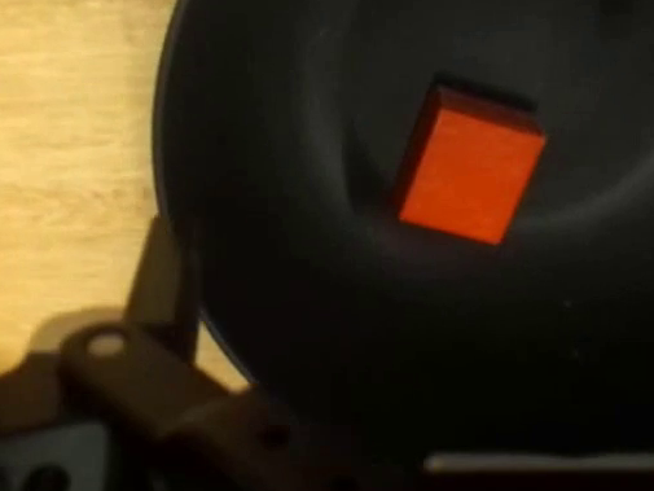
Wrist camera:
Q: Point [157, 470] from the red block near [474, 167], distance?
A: Approximately 157 millimeters.
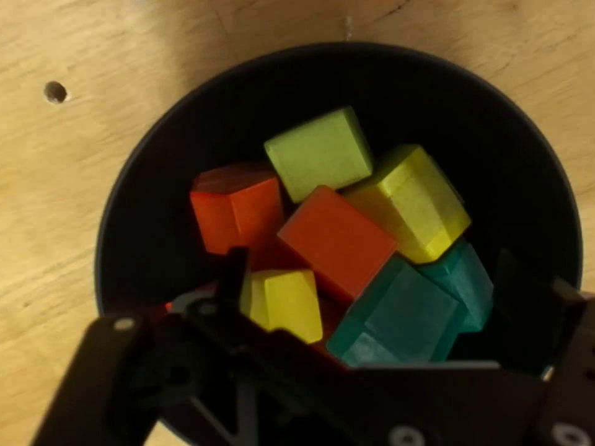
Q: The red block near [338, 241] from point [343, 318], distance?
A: Approximately 31 millimeters.
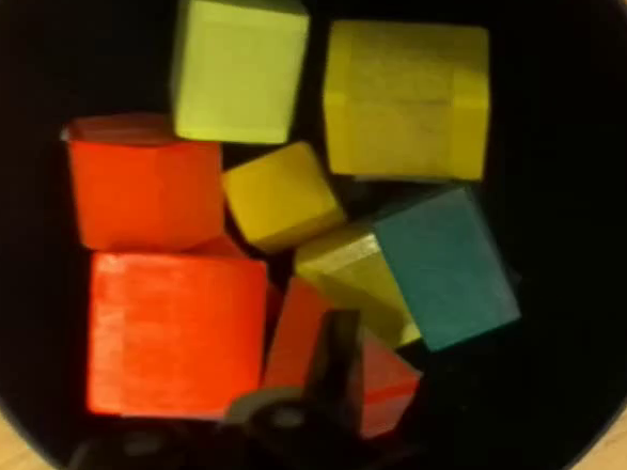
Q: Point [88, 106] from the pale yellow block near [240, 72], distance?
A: Approximately 45 millimeters.
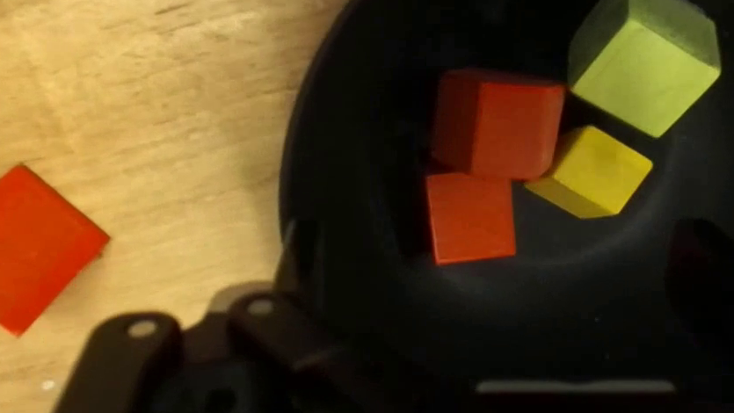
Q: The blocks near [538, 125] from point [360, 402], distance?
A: Approximately 114 millimeters.
